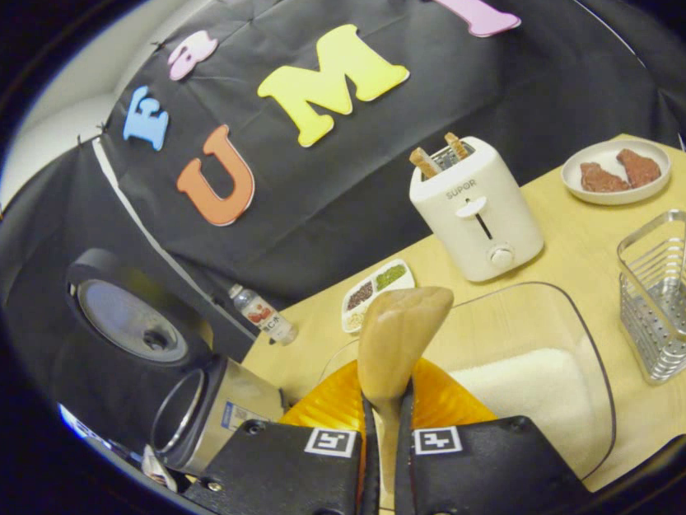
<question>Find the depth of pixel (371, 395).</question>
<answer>It's roughly 9.6cm from the lens.</answer>
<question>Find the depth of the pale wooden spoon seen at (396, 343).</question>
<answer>It's roughly 9.1cm from the lens.</answer>
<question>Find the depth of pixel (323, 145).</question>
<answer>It's roughly 62.6cm from the lens.</answer>
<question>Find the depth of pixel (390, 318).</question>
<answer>It's roughly 9.0cm from the lens.</answer>
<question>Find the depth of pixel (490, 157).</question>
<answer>It's roughly 23.8cm from the lens.</answer>
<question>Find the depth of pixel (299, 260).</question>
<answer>It's roughly 80.3cm from the lens.</answer>
